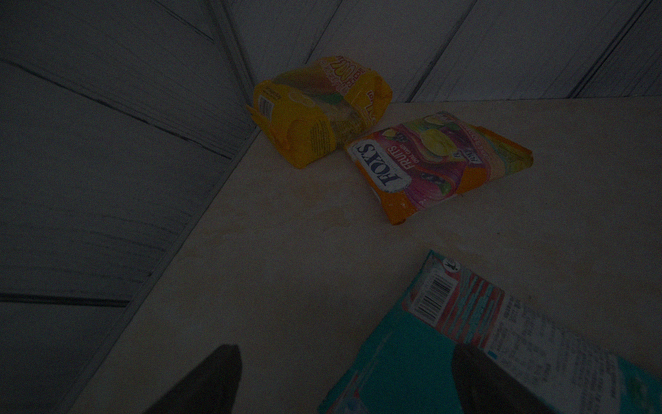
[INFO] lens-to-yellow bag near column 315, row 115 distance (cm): 26.4
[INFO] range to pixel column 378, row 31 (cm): 32.7
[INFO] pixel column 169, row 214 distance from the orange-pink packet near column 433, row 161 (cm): 32.6
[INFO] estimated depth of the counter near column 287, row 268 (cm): 20.9
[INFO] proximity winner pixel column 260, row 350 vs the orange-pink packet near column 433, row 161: pixel column 260, row 350
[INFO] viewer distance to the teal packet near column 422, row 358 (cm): 13.8
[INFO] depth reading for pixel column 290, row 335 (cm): 17.5
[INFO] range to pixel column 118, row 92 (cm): 24.1
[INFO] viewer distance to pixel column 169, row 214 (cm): 30.0
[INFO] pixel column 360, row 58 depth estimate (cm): 35.6
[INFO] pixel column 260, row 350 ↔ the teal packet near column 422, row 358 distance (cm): 11.3
